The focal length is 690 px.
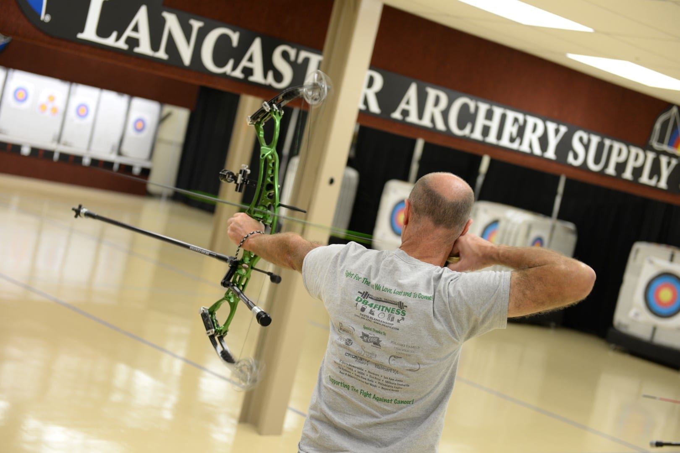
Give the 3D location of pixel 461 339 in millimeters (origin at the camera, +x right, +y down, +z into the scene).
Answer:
(227, 212, 1278)

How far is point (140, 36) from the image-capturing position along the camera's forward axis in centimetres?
237

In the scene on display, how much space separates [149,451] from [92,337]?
4.26 feet

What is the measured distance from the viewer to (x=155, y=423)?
111 inches

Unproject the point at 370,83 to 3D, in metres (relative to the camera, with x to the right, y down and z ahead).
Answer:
(0.13, -0.63, 2.99)

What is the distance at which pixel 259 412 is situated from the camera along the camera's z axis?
2980 millimetres

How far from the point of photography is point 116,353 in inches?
138

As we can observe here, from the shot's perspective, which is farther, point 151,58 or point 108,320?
point 108,320

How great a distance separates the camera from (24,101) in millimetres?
9023

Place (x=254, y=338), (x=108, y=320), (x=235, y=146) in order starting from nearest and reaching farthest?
(x=254, y=338) < (x=108, y=320) < (x=235, y=146)

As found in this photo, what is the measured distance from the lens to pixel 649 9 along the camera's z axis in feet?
6.72

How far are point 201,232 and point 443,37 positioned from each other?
5932mm

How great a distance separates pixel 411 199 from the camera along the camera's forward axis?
132 centimetres

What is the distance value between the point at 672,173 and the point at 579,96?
2.53ft

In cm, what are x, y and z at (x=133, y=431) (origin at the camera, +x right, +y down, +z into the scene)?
(-81, 80, 268)

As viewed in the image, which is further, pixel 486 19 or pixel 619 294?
pixel 619 294

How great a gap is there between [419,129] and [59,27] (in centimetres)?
154

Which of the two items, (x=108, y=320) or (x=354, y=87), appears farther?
(x=108, y=320)

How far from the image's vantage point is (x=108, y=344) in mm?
3627

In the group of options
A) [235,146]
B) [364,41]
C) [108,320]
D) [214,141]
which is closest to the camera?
[364,41]

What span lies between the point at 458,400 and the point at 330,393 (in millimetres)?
2993

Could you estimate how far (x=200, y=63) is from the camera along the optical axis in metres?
2.52

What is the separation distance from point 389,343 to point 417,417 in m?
0.16
